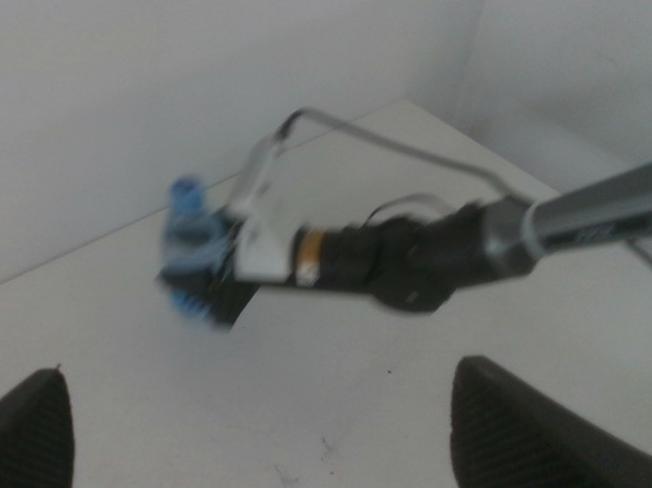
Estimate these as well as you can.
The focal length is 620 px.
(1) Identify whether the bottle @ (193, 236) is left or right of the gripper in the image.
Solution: That's left.
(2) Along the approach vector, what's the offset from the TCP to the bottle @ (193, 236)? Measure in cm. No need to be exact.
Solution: Close to 41 centimetres.
